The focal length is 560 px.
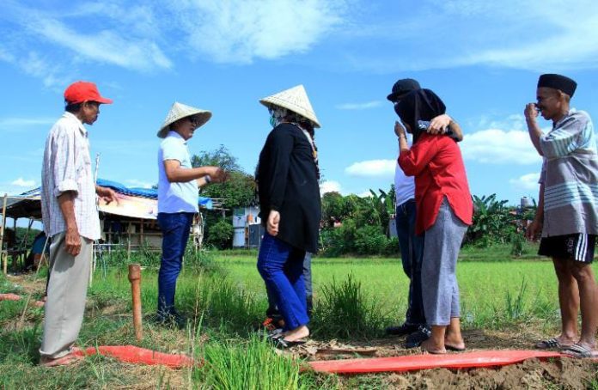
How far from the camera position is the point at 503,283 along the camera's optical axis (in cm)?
958

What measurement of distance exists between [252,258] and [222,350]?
22.8 m

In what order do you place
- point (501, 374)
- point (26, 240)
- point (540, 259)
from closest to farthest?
point (501, 374)
point (26, 240)
point (540, 259)

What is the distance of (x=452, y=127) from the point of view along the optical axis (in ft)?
12.2

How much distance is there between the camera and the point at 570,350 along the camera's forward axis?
3492 millimetres

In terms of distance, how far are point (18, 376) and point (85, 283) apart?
0.67 meters

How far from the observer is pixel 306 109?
415cm

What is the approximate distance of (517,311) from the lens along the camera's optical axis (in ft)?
16.5

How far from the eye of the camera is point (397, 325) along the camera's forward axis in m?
4.90

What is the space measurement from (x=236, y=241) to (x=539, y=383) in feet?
119

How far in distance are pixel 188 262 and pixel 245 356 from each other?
11.3m

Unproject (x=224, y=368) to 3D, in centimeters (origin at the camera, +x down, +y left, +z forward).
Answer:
(89, 38, 288)

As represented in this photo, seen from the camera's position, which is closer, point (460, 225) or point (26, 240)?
point (460, 225)

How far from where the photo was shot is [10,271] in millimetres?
15031

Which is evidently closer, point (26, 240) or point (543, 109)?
point (543, 109)

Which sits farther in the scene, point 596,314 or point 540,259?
point 540,259

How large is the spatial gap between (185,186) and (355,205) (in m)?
26.6

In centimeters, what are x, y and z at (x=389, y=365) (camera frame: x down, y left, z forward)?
(96, -51, 316)

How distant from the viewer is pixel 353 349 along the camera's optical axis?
3.55 meters

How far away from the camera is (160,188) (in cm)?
469

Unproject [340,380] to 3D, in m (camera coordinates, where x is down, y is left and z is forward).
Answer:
(1.02, -0.23, 3.10)

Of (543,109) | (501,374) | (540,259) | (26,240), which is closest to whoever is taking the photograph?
(501,374)

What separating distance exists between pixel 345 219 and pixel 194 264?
16.3m
